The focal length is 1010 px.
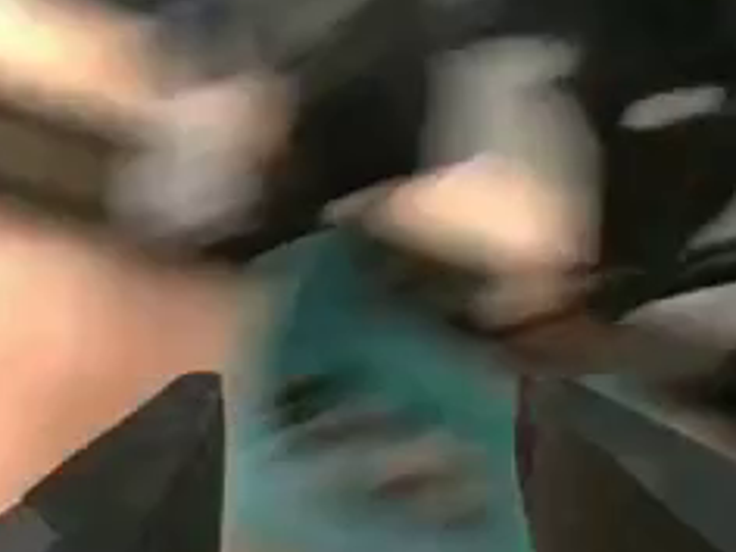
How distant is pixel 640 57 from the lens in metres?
0.30

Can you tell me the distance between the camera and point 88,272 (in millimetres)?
532

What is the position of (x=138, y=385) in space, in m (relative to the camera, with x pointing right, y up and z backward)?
(-0.116, -0.055, -0.504)

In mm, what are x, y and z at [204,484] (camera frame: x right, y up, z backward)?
(-14, -18, -87)

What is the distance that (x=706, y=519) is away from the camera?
0.07 m

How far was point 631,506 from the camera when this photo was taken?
0.267 ft

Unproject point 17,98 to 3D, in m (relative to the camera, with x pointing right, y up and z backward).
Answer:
(-0.204, 0.103, -0.568)

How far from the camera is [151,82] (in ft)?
2.08

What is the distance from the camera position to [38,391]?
46.7 centimetres

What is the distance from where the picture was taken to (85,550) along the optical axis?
66 millimetres

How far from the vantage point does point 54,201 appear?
0.53 meters

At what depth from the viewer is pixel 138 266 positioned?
1.816ft

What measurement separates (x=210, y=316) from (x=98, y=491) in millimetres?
494
